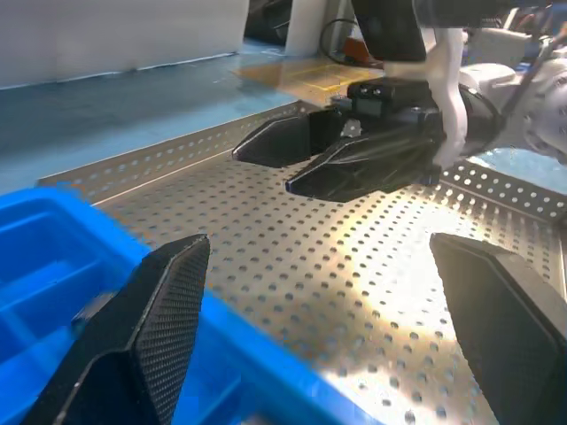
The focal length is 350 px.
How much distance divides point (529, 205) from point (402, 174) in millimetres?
353

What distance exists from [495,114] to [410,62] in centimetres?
7.3

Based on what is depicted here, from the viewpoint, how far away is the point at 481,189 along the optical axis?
0.461 metres

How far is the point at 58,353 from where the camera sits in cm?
18.2

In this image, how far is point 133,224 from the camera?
310 mm

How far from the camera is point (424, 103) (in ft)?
0.621

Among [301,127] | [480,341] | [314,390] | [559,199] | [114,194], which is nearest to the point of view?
[480,341]

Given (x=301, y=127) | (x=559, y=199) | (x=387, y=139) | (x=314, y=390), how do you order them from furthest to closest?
(x=559, y=199) > (x=301, y=127) > (x=387, y=139) > (x=314, y=390)

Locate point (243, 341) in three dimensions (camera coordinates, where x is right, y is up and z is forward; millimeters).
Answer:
(-17, -56, 155)

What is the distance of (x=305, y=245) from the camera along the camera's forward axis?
31.8 cm

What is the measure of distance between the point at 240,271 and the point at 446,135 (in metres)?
0.177

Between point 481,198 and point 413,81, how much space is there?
328mm

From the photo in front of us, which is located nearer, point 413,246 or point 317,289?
point 317,289

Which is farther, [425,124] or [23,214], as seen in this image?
[23,214]

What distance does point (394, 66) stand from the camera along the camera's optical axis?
20.0 centimetres

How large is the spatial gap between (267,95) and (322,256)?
18.97 inches

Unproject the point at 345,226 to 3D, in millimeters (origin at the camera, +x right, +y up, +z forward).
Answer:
(65, -11, 354)

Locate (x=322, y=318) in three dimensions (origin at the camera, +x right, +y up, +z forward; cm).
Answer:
(2.9, -7.4, 25.1)

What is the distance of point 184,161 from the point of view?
405 mm

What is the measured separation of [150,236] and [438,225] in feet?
0.987

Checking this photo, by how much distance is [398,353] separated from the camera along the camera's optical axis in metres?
0.234

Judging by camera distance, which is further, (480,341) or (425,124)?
(425,124)

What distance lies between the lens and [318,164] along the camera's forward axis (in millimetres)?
158
